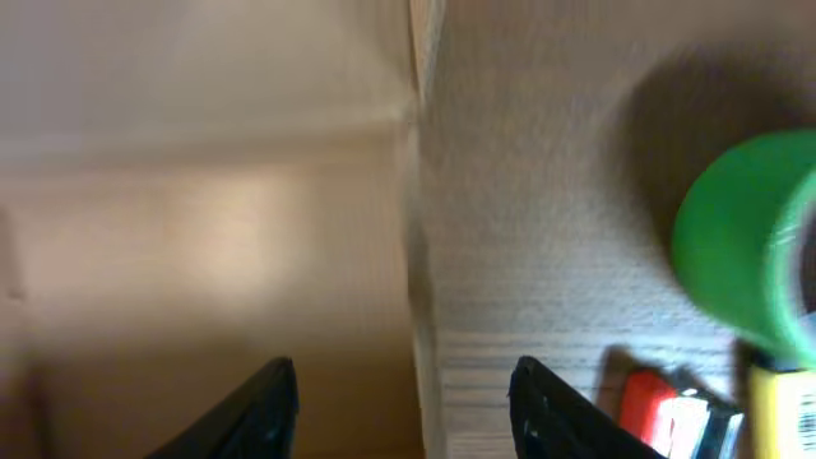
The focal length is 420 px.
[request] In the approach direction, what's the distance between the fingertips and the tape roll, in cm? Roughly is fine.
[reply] About 5 cm.
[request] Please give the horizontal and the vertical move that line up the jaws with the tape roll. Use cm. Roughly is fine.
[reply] 11 cm to the right and 1 cm up.
